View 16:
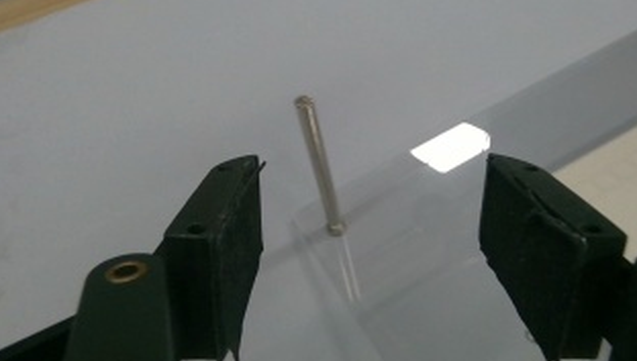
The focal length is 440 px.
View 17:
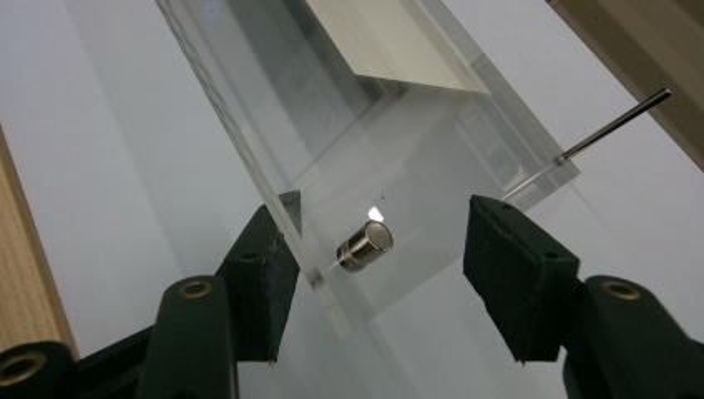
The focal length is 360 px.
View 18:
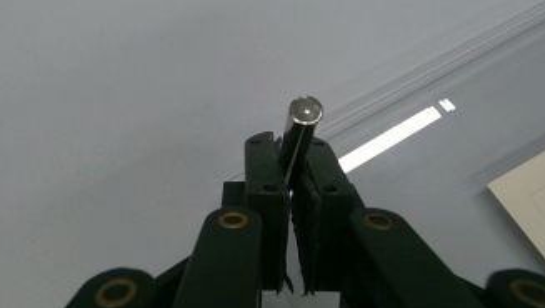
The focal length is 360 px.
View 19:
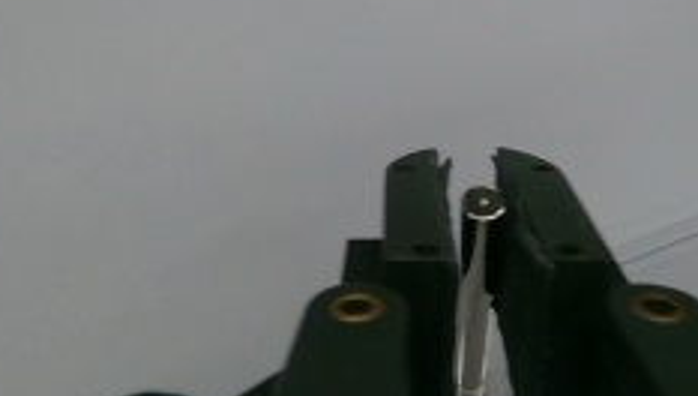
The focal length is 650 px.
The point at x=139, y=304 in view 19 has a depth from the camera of 0.165 m.
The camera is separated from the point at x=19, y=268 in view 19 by 0.176 m.
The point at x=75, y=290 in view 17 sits 0.118 m from the camera.
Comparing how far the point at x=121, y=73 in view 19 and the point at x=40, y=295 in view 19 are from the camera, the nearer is the point at x=40, y=295 in view 19.
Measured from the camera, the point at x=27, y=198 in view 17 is 0.124 m away.
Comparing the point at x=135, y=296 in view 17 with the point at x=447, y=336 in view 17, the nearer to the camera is the point at x=135, y=296 in view 17.
